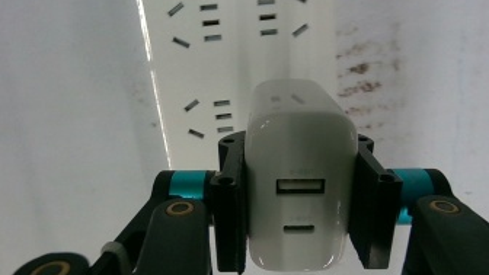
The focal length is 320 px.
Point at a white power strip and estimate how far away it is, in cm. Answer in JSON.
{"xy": [237, 35], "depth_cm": 14.2}
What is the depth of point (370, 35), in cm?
17.2
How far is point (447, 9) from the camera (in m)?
0.17
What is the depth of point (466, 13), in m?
0.17
